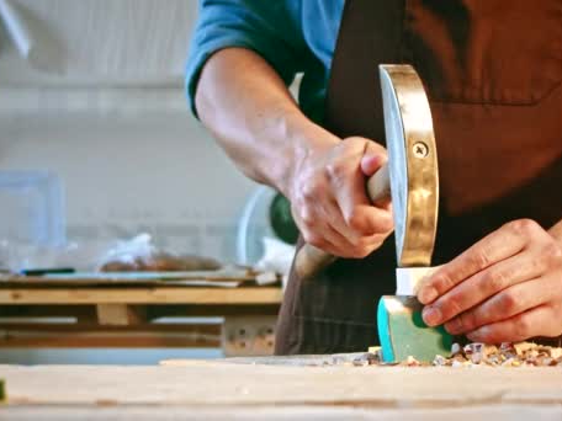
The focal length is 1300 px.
Depth estimate for the brass hammer head, please. No need to be exact. Use a full sentence.
The range from the camera to the brass hammer head is 1.2 m.
Depth of pixel (528, 291) from the viewer? No need to be exact. Use a full sentence.
From where the picture was taken, pixel (528, 291) is about 1.3 m away.
Depth of pixel (423, 261) from the viewer? No need to be exact. Use a full sentence.
The distance between the lens and pixel (423, 261) is 1.3 m.
Say which is nearer to the lens: pixel (451, 149) or pixel (413, 251). Use a full sentence.
Of pixel (451, 149) and pixel (413, 251), the lower depth value goes to pixel (413, 251).
